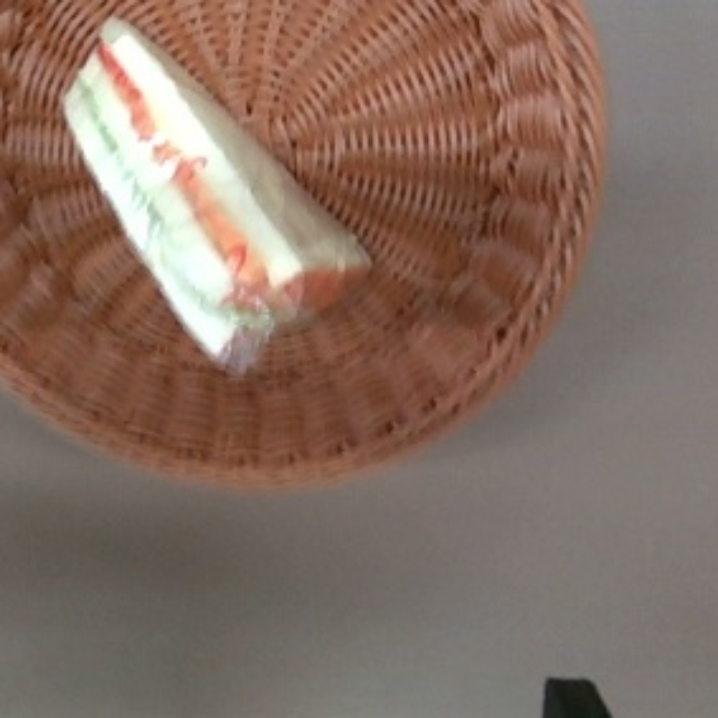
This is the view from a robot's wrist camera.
Relative to the sandwich, is the reddish-brown wicker basket at pixel (480,265) on the left or the right in the image? right
Is the sandwich narrow enough for fingers limited to a 42 millimetres opening? no
